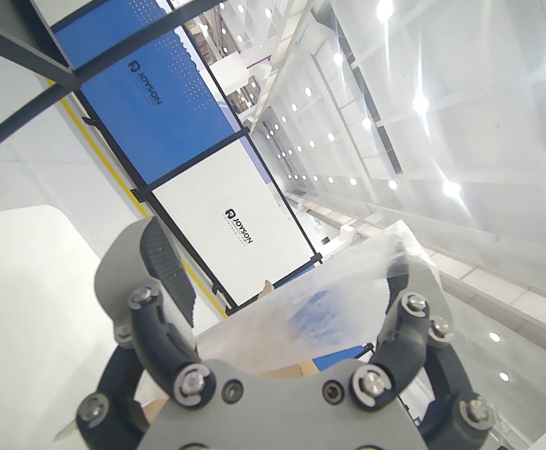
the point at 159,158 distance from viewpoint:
2.1 m
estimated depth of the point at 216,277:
2.5 m
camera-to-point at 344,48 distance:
8.3 m
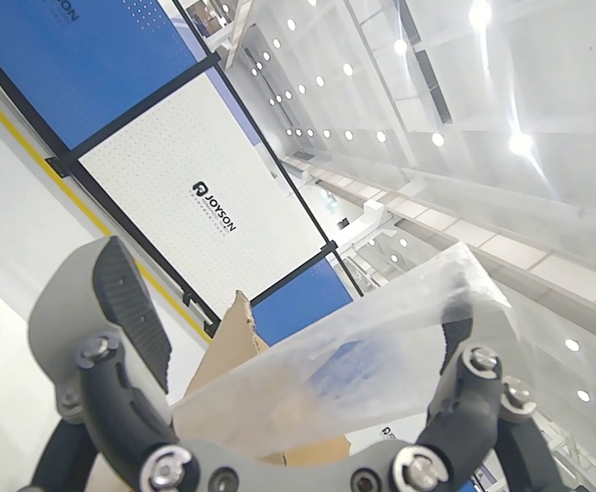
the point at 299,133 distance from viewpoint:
13.8 m
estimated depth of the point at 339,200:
13.6 m
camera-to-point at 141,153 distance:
2.1 m
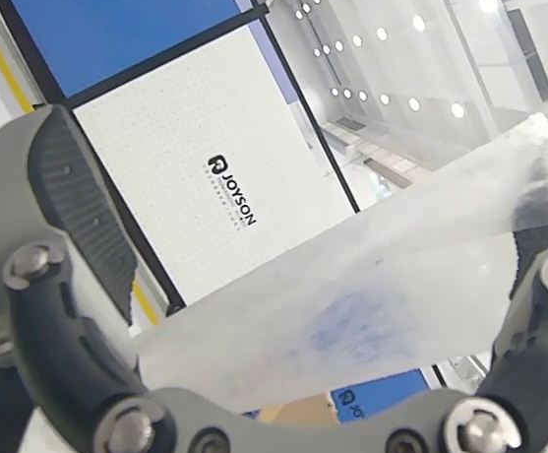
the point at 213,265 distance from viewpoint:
2.5 m
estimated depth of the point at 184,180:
2.4 m
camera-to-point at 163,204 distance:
2.4 m
